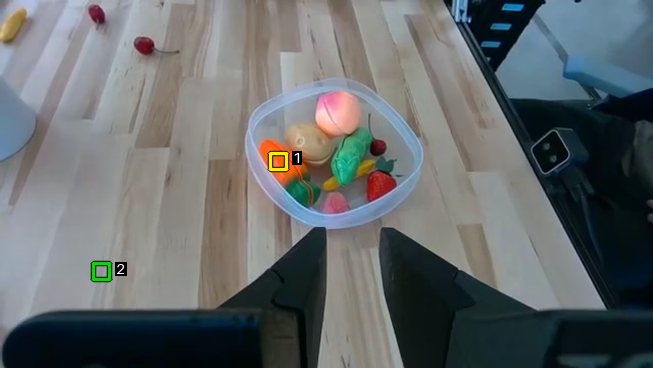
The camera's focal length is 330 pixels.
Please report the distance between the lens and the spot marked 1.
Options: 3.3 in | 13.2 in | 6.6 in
13.2 in
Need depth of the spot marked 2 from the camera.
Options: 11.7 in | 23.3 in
11.7 in
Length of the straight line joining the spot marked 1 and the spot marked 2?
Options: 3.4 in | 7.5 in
7.5 in
